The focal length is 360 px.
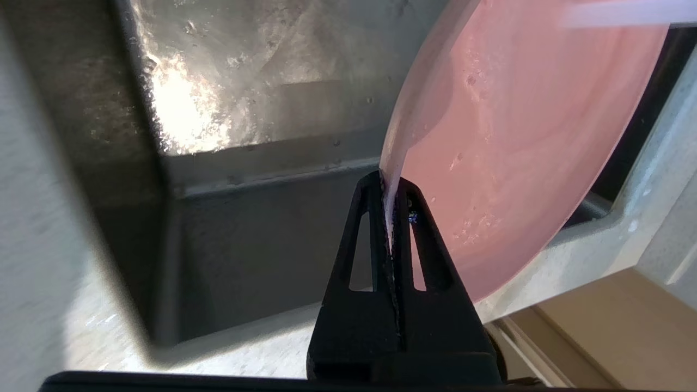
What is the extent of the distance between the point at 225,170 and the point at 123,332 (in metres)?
0.218

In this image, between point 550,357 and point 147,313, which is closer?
point 147,313

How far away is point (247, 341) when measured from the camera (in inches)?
11.03

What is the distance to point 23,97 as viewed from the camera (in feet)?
0.512

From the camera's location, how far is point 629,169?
37.5 cm

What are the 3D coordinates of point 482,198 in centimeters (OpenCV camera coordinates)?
(7.9, -0.1, 21.0)

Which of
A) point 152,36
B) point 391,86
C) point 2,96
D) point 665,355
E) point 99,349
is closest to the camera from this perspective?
point 2,96

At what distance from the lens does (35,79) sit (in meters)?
0.163

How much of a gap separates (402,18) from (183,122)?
284mm

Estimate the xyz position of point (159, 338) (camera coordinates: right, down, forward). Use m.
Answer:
(-0.135, 0.099, 0.250)

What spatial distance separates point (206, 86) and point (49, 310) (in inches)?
9.99

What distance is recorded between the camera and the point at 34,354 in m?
0.216

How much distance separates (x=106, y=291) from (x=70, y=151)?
3.50 inches

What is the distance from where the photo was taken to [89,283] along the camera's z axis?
210mm

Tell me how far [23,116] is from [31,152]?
0.017 meters

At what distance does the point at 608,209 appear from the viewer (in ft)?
1.291

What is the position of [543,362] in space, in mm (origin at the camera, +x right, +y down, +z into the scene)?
(687, 576, 1241)

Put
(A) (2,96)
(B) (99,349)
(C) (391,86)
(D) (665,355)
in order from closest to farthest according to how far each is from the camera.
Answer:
(A) (2,96), (B) (99,349), (C) (391,86), (D) (665,355)

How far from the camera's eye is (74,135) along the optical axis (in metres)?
0.192

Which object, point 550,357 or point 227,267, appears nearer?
point 227,267

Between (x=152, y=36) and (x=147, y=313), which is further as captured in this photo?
(x=152, y=36)

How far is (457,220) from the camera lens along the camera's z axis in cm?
20.0

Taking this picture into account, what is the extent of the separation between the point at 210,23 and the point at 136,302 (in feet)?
0.896
